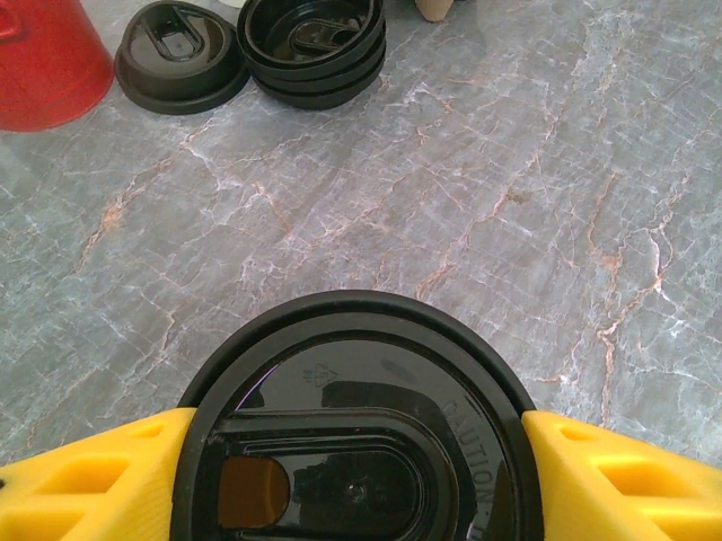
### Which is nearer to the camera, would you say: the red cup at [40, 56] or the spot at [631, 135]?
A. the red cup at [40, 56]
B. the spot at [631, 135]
A.

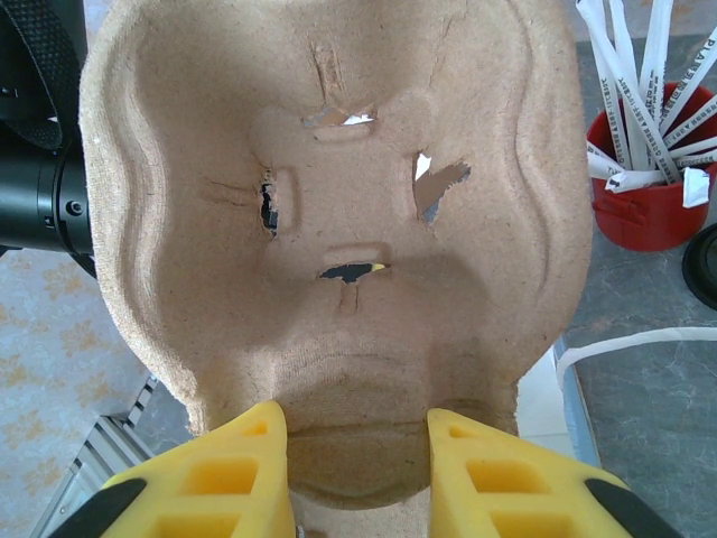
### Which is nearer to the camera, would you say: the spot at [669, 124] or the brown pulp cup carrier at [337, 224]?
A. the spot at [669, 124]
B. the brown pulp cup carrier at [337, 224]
B.

